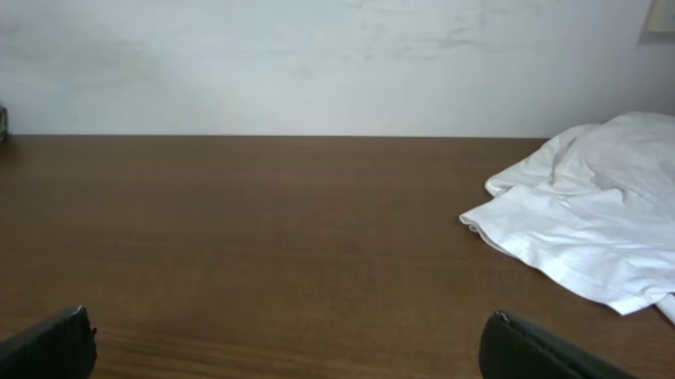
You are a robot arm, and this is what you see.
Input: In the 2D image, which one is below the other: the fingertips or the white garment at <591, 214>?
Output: the fingertips
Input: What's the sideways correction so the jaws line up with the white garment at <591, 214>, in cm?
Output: right: 29.4
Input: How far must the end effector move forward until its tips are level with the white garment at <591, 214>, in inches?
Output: 11.0
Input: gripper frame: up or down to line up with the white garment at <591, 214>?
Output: down
